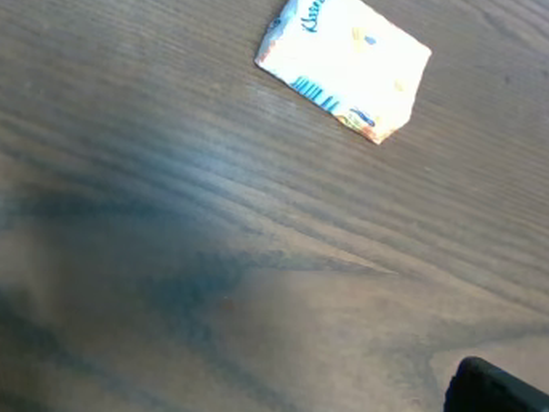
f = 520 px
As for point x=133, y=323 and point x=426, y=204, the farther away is point x=426, y=204.
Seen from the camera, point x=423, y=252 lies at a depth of 10.4 inches.
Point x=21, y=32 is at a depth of 8.0 inches.
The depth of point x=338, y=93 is 10.1 inches.
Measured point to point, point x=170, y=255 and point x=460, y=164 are 6.8 inches apart.
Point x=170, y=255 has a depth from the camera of 8.1 inches.
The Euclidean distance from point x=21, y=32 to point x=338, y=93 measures 5.8 inches.
